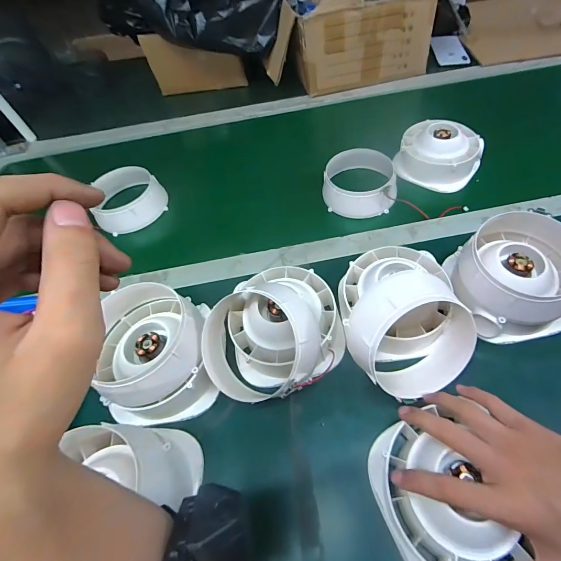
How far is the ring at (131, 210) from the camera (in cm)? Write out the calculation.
Edges: (90, 209), (168, 209)
Physical span ≈ 14.0 cm
Apparent span = 168 - 90 = 78 px
Focal length ≈ 340 px
Depth = focal length × physical span / apparent span = 340 × 14.0 / 78 = 61.0 cm
